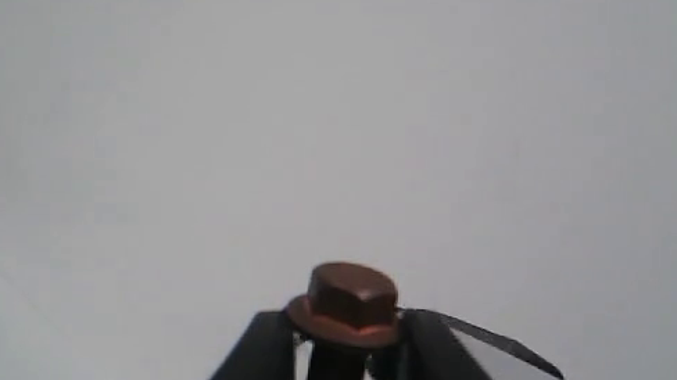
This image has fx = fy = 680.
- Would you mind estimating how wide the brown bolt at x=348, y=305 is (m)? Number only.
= 0.015
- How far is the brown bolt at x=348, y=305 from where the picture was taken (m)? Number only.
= 0.108
